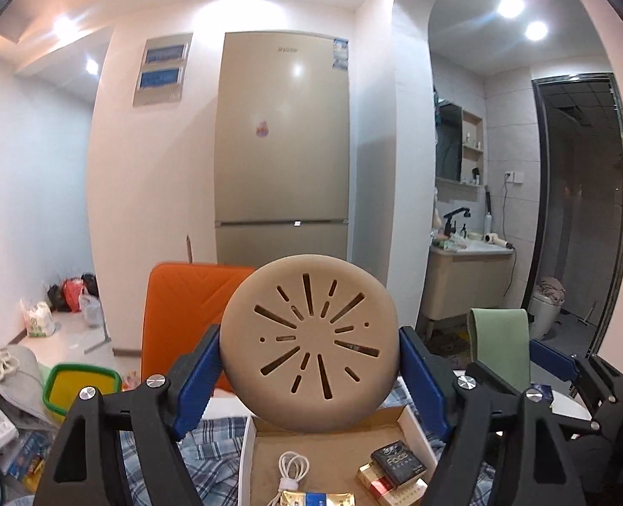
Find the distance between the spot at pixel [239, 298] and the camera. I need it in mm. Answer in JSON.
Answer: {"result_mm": 104}
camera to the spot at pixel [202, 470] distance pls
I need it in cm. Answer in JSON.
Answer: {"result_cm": 23.3}
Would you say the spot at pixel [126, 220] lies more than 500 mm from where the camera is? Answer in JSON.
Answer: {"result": true}
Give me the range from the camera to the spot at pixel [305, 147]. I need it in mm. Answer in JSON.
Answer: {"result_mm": 926}
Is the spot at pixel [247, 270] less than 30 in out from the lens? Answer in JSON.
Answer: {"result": true}
